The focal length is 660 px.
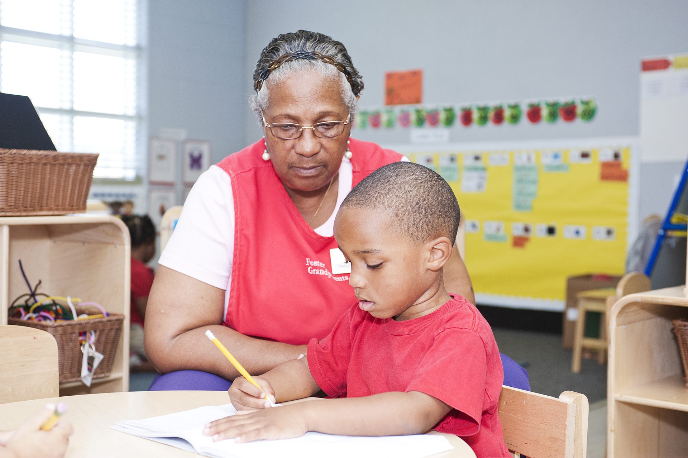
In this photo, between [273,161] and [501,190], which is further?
[501,190]

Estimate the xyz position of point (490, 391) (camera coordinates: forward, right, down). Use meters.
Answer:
(1.01, 0.22, 0.25)

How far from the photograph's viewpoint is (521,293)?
543cm

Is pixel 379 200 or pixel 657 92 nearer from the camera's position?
pixel 379 200

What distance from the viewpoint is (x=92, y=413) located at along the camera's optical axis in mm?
1017

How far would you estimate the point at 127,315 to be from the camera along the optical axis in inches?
91.5

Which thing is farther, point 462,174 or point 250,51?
point 250,51

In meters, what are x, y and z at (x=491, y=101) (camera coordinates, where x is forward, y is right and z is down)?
(5.50, 1.23, -1.06)

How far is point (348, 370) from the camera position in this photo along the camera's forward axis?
3.84ft

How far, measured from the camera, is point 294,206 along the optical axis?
5.17ft

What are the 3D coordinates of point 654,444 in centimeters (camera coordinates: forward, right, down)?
(208, 98, 68)

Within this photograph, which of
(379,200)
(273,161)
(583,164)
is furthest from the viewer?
(583,164)

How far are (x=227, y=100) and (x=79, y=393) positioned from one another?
193 inches

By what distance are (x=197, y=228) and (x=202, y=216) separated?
0.03 meters

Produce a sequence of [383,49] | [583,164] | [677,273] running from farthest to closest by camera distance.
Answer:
1. [383,49]
2. [583,164]
3. [677,273]

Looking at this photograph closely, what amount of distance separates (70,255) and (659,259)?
355 centimetres

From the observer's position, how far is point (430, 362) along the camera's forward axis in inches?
37.8

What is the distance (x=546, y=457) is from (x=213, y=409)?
53 cm

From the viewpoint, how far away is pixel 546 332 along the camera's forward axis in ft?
17.6

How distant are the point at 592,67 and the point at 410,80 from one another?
63.4 inches

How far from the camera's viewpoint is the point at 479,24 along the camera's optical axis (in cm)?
555

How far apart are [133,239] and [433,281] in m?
3.44

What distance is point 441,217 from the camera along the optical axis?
3.58ft
